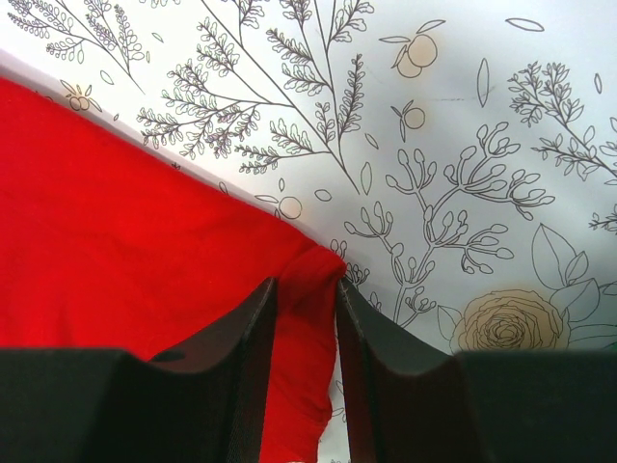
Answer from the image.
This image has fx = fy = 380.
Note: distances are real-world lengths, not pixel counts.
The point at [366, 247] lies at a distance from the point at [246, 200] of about 5 centimeters.
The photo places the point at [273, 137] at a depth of 14 centimeters.
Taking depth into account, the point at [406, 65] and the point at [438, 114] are 2 centimeters apart.
